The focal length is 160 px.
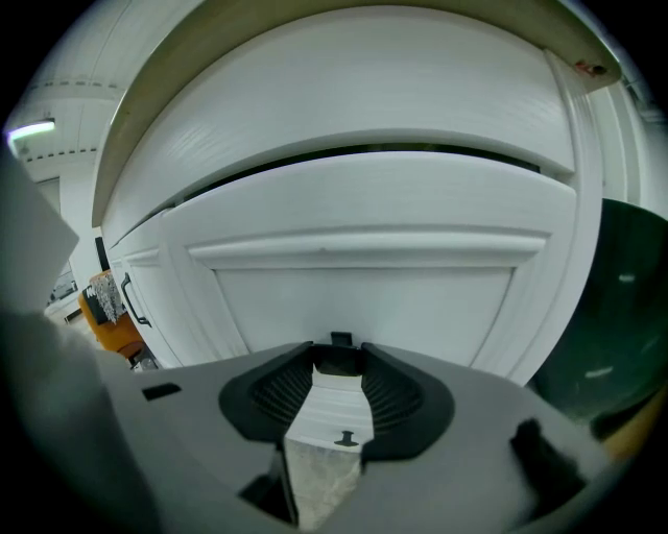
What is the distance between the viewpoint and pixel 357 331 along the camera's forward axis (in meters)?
0.093

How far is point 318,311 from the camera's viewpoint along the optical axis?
9.3 centimetres

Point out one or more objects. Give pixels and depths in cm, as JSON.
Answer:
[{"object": "small black drawer handle", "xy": [339, 338], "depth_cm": 9.5}]
